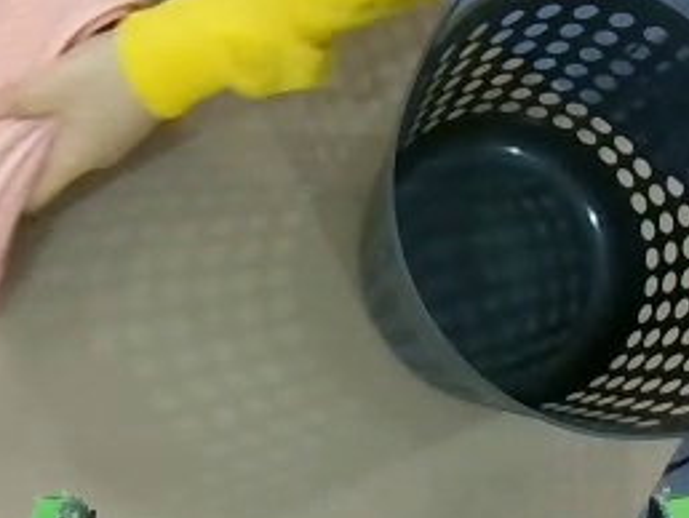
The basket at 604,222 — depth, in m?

0.670

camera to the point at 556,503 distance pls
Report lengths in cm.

65.1

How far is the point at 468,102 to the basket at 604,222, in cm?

13.5

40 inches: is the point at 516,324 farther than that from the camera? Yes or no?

no

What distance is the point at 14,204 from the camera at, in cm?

56.4

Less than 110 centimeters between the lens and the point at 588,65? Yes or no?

yes

